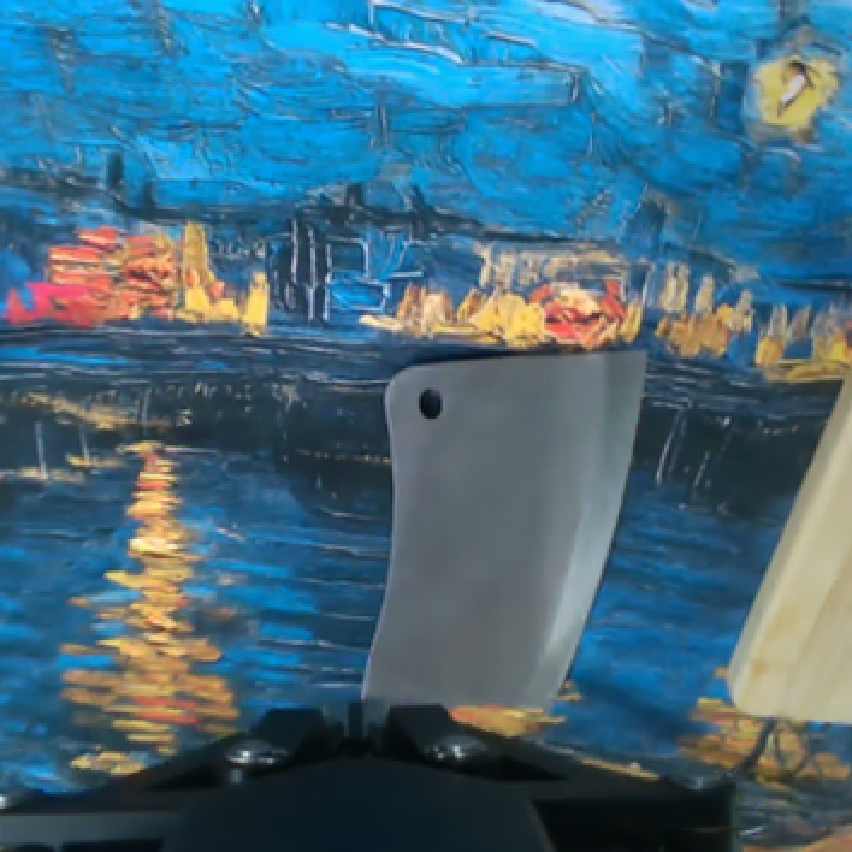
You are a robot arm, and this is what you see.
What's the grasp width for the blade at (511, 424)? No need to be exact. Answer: That'd be about 0.08 meters.
